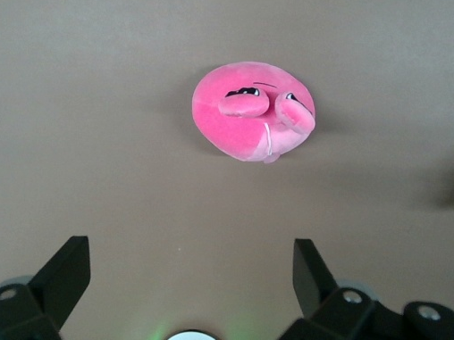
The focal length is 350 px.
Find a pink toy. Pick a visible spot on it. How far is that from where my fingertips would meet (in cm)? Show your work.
Where the fingertips would meet: at (191, 260), depth ≈ 16.4 cm
Pink toy: at (253, 110), depth ≈ 42.6 cm
Ahead = object depth - fingertip depth = 42.6 - 16.4 = 26.2 cm
Right of the fingertips ≈ 5.9 cm
Down from the fingertips ≈ -8.6 cm
Total distance = √(ahead² + right² + down²) = √(26.2² + 5.9² + (-8.6)²) = 28.2 cm
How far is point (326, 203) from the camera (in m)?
0.613
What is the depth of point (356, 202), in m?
0.611
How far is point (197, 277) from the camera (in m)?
0.647
